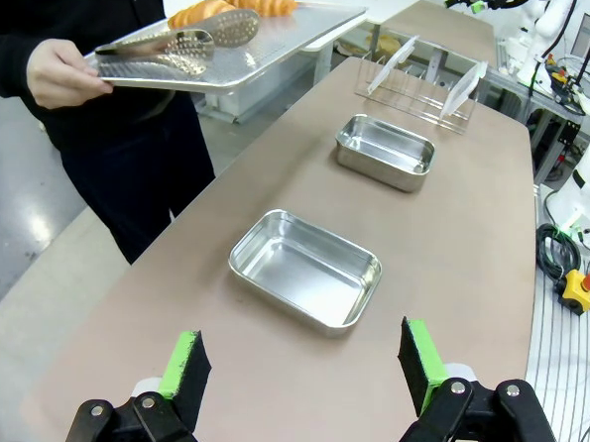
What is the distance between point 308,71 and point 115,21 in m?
2.635

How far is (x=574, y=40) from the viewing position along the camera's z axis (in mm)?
2140

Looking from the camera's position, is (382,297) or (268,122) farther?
(268,122)

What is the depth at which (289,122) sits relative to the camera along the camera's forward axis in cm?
76.9

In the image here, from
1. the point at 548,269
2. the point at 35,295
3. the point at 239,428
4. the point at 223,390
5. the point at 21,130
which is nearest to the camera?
the point at 239,428

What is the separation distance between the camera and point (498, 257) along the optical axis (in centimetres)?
56.7

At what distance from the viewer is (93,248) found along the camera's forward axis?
157.4 centimetres

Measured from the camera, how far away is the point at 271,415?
0.378 meters

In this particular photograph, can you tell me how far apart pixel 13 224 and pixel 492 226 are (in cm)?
222.6

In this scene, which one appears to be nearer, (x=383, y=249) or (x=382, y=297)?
(x=382, y=297)

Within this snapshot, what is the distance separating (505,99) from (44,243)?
313.0 centimetres

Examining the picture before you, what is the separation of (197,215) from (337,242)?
9.11 inches

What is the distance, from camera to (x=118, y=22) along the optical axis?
45.3 centimetres

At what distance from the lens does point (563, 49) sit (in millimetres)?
2227

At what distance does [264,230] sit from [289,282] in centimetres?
8.9

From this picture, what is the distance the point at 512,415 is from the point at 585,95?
2.722m

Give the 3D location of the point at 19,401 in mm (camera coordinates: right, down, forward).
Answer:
(-1145, 742, 1035)

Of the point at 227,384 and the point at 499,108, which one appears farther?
the point at 499,108

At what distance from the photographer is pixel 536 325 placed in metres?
0.630

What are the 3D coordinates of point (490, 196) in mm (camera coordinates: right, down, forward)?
(407, -52, 674)

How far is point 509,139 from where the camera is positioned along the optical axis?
0.839 meters

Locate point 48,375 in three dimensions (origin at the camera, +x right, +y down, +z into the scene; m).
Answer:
(-0.329, 0.203, 0.368)

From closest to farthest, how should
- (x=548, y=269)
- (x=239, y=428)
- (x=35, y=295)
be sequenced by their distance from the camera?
(x=239, y=428) < (x=548, y=269) < (x=35, y=295)
